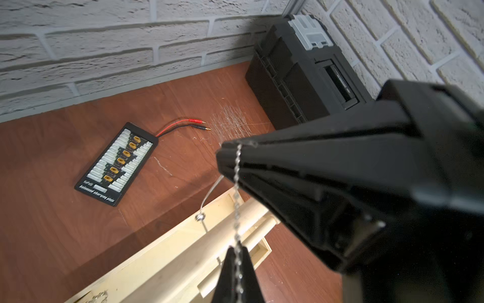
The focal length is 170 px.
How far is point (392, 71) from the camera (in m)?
0.425
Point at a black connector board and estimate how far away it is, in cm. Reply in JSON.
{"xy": [106, 180], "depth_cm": 30.2}
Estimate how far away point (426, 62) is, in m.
0.380
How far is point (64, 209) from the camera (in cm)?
28.1
